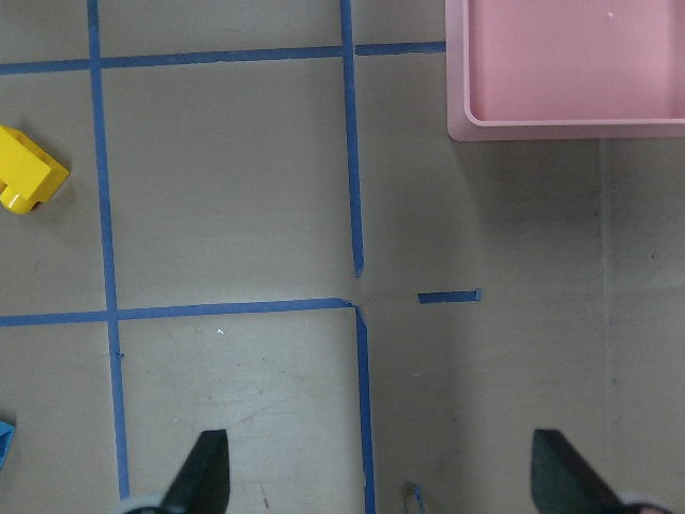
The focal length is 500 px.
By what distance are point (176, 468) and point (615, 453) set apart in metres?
0.433

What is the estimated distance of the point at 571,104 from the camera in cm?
47.1

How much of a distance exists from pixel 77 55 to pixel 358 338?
0.380 meters

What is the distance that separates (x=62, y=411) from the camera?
19.05 inches

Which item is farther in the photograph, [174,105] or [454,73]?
[174,105]

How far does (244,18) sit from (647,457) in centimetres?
57.9

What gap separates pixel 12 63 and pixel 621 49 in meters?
0.579

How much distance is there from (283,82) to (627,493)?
1.721ft

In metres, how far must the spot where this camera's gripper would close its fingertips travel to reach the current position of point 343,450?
0.352

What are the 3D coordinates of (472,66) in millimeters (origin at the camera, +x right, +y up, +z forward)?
(120, 181, 468)

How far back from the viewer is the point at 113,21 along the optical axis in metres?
0.468

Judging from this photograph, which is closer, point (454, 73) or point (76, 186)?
point (454, 73)

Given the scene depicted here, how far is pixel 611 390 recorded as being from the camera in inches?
19.13

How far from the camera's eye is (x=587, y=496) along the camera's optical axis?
112mm

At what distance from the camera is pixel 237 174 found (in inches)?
18.70

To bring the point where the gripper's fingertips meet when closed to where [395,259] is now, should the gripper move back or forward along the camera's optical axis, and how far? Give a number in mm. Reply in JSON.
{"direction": "forward", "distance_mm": 319}

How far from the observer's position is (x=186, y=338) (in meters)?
0.481

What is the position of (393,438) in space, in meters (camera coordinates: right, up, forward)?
(0.047, -0.176, 0.486)

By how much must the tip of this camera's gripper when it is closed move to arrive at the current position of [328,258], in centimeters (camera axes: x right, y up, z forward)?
(-2.9, 5.8, 31.9)

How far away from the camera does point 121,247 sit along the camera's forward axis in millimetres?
478

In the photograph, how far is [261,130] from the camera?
473 millimetres

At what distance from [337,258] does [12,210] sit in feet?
0.992

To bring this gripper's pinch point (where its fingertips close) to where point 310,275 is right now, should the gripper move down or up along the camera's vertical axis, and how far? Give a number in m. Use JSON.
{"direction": "up", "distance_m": 0.041}

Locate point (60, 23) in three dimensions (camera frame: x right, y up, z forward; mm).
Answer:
(-270, 224, 468)
